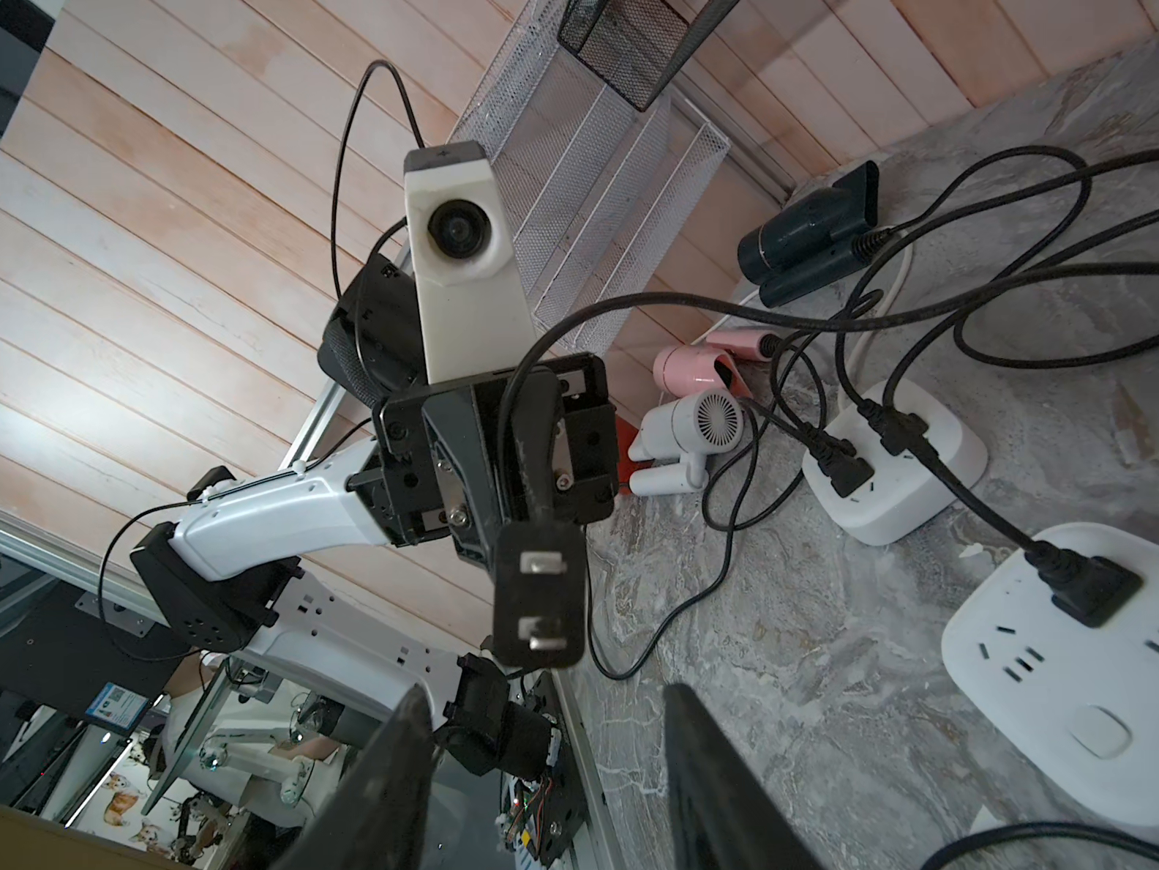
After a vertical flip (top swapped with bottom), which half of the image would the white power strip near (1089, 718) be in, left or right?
right
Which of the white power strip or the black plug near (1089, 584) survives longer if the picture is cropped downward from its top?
the white power strip
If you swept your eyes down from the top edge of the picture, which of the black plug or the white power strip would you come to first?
the black plug
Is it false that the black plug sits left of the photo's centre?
yes
